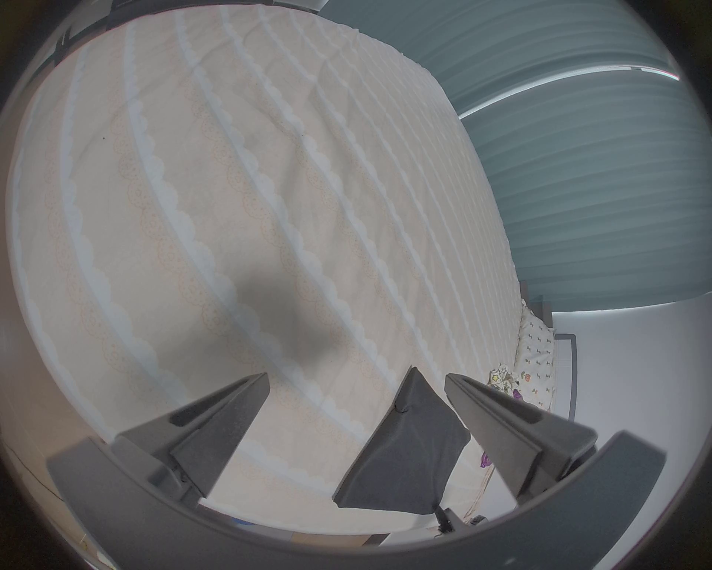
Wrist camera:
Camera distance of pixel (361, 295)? 20.7 centimeters
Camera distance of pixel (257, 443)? 12.2 centimeters
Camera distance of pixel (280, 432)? 13.6 centimeters
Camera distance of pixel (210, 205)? 11.9 centimeters
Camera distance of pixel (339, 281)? 19.1 centimeters
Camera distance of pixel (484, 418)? 5.6 centimeters
